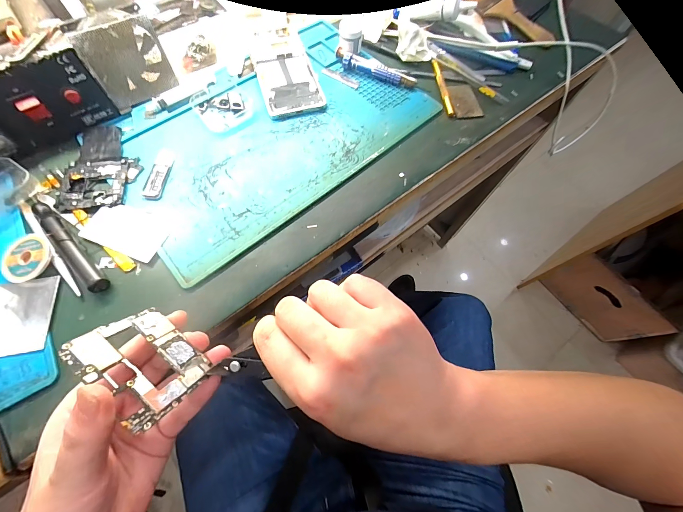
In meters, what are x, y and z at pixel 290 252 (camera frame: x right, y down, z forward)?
(-0.052, -0.004, 0.293)

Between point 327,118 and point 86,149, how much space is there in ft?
0.93

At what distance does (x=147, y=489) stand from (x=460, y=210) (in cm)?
100.4

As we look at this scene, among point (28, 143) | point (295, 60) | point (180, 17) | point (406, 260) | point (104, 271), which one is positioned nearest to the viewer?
point (104, 271)

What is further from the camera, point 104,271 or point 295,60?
point 295,60

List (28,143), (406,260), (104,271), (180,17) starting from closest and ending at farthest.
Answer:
1. (104,271)
2. (28,143)
3. (180,17)
4. (406,260)

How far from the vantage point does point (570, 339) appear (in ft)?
3.57

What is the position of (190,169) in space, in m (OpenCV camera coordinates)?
(-0.171, -0.099, 0.327)

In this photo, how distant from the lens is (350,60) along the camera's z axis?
0.39 metres

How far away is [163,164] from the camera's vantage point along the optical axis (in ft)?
1.07

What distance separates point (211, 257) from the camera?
0.939 feet

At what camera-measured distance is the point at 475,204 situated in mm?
912

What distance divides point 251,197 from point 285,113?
0.13 metres

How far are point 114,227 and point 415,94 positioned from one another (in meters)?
0.40

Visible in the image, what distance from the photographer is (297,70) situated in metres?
0.39

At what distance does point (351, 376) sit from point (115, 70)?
41.5cm

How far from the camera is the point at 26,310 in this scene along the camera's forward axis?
10.14 inches

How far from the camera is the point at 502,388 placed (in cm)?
18.4

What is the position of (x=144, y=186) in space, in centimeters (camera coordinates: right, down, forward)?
(-21.5, -7.6, 31.4)

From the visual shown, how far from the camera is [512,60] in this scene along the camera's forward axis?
0.42 meters

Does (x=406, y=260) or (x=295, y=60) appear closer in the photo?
(x=295, y=60)

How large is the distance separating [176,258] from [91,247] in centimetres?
8.9

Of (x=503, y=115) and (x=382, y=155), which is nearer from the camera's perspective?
(x=382, y=155)
